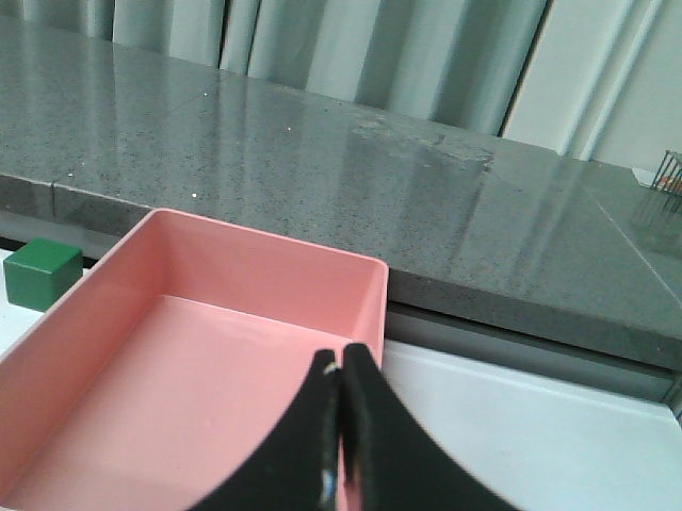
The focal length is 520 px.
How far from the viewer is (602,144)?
1101 millimetres

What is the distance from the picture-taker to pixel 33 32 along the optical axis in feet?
3.500

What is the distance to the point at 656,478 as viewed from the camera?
0.490m

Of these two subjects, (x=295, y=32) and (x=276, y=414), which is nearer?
(x=276, y=414)

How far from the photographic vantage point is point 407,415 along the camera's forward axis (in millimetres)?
85

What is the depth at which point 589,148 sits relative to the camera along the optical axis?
108.9 centimetres

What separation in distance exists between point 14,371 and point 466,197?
59.5 cm

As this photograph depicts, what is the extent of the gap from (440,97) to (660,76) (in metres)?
0.424

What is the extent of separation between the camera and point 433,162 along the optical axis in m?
0.877

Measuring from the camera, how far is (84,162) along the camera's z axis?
0.597 meters

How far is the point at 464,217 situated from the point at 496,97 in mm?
524

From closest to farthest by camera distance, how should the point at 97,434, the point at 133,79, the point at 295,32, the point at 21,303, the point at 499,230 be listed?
the point at 97,434
the point at 21,303
the point at 499,230
the point at 133,79
the point at 295,32

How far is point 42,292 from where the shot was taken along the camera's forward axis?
0.501 m

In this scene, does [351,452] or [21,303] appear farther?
[21,303]

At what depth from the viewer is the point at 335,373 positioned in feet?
0.325

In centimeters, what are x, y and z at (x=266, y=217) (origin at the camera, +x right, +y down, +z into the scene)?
(-8.6, -2.9, 57.5)

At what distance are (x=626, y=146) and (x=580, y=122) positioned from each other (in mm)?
118

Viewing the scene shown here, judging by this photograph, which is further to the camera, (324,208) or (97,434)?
(324,208)

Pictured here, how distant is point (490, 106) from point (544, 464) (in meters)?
0.820

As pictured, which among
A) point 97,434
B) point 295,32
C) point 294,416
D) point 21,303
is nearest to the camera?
point 294,416

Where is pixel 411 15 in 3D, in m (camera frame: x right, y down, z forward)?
(0.138, -0.474, 1.087)

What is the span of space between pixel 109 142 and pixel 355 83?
1.915 feet

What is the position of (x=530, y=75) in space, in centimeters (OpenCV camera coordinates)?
(37.7, -34.5, 107.1)
